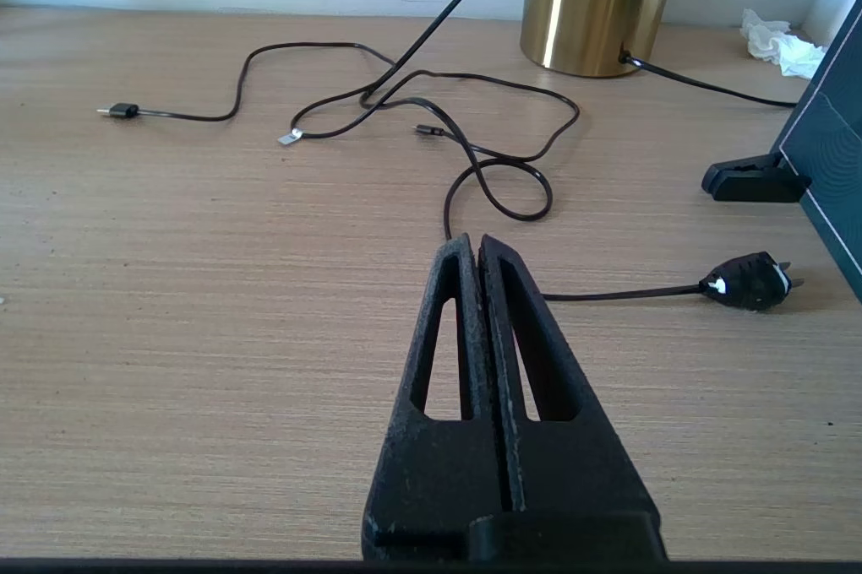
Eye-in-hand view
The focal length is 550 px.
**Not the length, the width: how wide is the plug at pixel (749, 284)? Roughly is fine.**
Roughly 3 cm.

